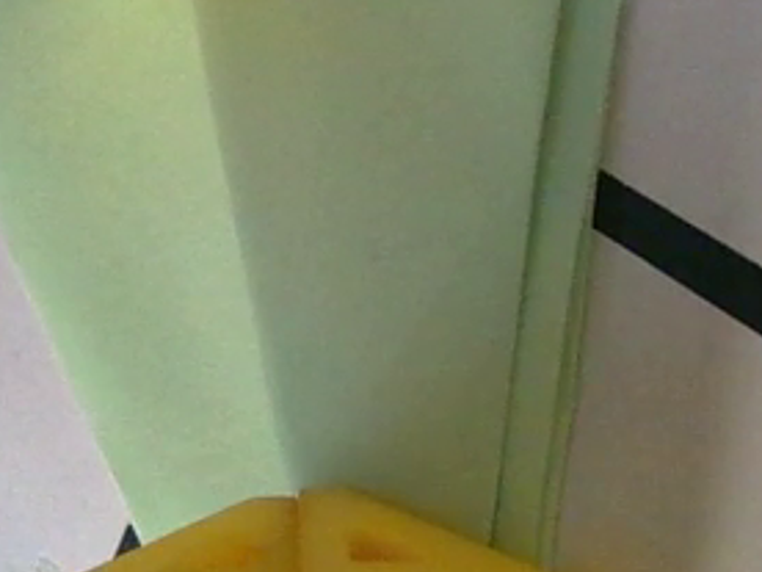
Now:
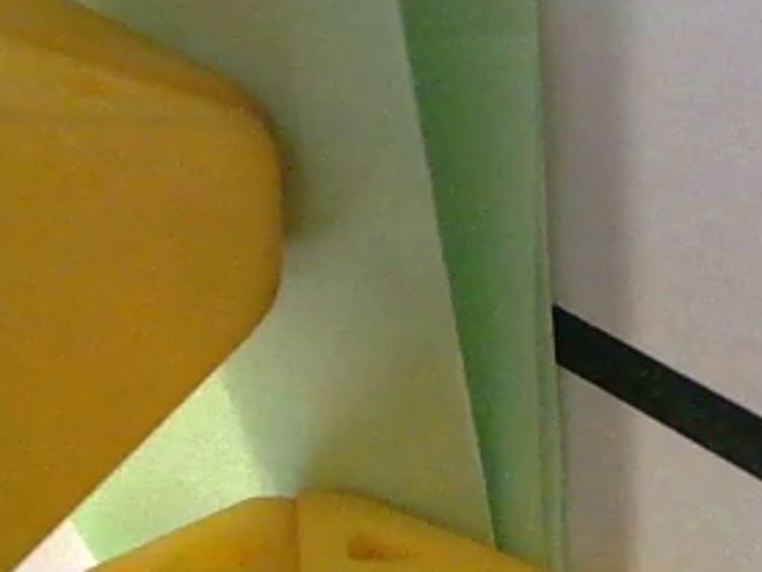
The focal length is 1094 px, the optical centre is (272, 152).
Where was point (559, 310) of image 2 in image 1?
[613, 188]
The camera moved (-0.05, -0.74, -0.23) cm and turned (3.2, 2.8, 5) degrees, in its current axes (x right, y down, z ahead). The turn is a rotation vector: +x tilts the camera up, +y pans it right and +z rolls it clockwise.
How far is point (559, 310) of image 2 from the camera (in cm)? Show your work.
Match in image 1: (613, 188)
Lens distortion: small
Without the rotation = (613, 188) rotated by (-3.2, -2.8, -5) degrees = (560, 221)
Parallax in y = 221 − 310 = -89 px
Pixels from centre = 221 − 152 = 69 px
Depth = (focal length × move down − pixels from centre × move ahead) / parallax = (1094 × (-0.74) − 69 × (-0.23)) / (-89) = (-809.56 − (-15.87)) / (-89) = -793.69 / (-89) = 8.9 cm
